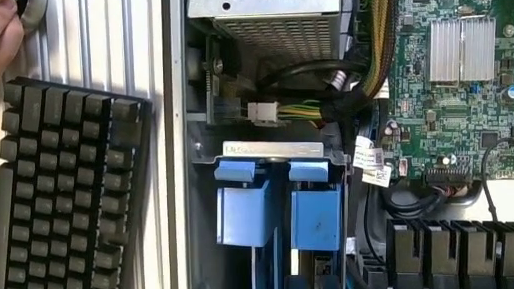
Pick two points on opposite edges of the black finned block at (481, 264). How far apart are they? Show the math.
Physical size: about 1.8 cm
Edges: (462, 266), (495, 263)
Apparent size = sqrt((495 - 462)^2 + (266 - 263)^2) = 33 px
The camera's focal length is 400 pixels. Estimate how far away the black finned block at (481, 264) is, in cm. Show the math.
Depth = focal length * physical size / apparent size = 400 * 1.8 / 33 = 21.8 cm
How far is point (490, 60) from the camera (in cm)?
27.4
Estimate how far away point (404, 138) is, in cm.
29.7
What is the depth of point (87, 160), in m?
0.320
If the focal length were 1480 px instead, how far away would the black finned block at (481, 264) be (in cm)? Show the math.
Depth = focal length * physical size / apparent size = 1480 * 1.8 / 33 = 80.7 cm
